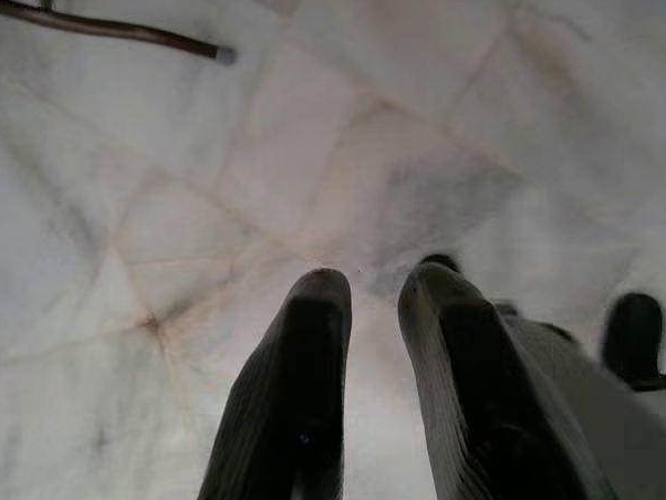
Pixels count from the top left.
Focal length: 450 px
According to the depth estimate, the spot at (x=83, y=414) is 0.73 metres from the camera.
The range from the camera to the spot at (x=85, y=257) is 0.73 metres.
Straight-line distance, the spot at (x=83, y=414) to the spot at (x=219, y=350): 0.26 metres.
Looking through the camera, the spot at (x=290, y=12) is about 0.66 metres away.
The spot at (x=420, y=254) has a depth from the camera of 0.63 metres.
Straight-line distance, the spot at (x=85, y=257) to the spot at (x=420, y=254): 0.52 metres.
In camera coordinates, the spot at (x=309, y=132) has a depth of 0.65 metres.
